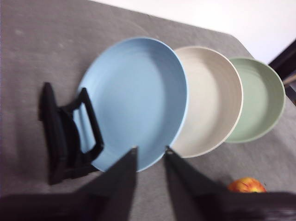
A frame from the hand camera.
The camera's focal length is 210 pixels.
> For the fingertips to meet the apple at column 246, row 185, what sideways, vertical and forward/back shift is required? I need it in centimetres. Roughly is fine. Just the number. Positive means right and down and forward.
(17, 18, 19)
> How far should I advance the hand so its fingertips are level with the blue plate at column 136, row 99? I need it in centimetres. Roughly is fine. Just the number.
19
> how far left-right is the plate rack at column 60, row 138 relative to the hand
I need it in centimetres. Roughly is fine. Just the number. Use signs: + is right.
-11
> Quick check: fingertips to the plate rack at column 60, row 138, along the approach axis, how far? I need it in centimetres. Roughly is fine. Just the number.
11
